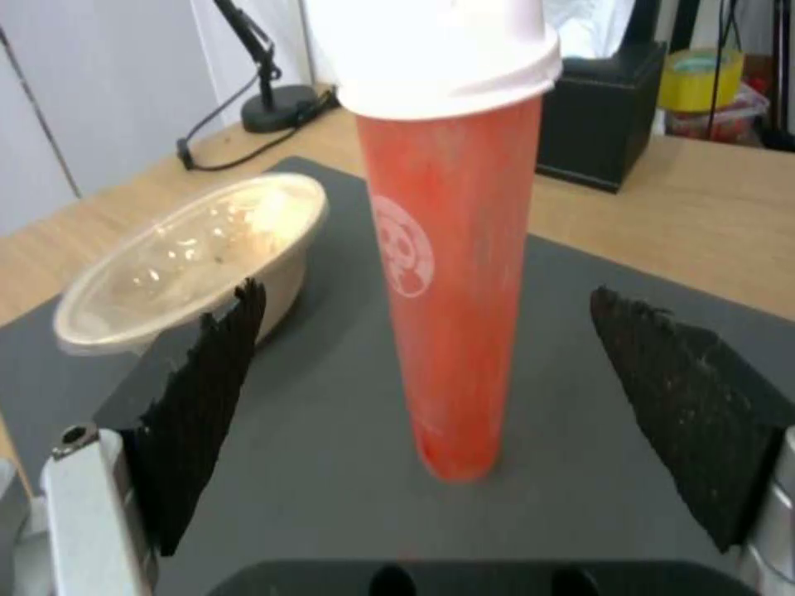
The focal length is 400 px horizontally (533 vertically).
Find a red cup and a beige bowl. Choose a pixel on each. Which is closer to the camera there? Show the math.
Red cup: pixel (448, 281), depth ≈ 15.8 cm
Beige bowl: pixel (190, 257), depth ≈ 35.7 cm
Compare the depths: 15.8 < 35.7
Answer: red cup
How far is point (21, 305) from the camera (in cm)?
40.3
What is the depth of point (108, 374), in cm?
32.9
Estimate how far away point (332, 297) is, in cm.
36.1
